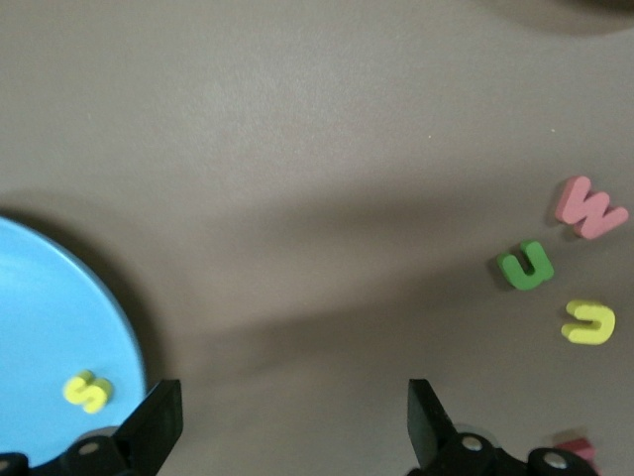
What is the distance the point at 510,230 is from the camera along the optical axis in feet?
0.696

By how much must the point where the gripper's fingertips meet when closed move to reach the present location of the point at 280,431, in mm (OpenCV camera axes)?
(-15, 59, 79)

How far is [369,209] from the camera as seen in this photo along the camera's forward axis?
212 mm

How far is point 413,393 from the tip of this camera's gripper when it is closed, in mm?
52

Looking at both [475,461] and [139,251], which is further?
[139,251]

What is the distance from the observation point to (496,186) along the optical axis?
20.7 cm

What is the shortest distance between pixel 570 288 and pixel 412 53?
0.158m

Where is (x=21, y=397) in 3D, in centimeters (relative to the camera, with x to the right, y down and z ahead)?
(-18.7, 9.7, 23.8)

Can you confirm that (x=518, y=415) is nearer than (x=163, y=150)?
No

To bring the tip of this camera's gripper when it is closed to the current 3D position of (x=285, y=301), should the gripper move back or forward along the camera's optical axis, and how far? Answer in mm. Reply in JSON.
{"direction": "forward", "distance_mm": 61}

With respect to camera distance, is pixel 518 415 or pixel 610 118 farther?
pixel 518 415

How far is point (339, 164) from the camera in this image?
0.208 metres

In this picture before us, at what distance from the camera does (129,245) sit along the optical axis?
22.0 cm

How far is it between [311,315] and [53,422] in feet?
0.586

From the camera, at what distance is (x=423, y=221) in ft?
0.698

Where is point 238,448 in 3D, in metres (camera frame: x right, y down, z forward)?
(-0.053, 0.134, 0.247)

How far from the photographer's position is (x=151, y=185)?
0.698 ft

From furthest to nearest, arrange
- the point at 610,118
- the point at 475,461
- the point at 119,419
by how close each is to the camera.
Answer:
the point at 119,419
the point at 610,118
the point at 475,461

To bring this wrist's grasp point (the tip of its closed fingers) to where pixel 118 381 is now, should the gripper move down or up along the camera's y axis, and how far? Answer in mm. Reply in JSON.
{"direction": "down", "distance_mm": 22}

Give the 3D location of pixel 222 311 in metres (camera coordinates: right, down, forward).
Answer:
(-0.058, 0.041, 0.227)

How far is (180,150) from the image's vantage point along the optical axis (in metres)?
0.208

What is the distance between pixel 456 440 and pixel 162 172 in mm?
188

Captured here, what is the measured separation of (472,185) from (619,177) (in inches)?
3.10

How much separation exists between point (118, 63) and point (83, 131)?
0.135 ft

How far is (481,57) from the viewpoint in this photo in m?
0.194

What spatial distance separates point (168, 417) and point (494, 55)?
22.1cm

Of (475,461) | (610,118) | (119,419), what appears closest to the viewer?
(475,461)
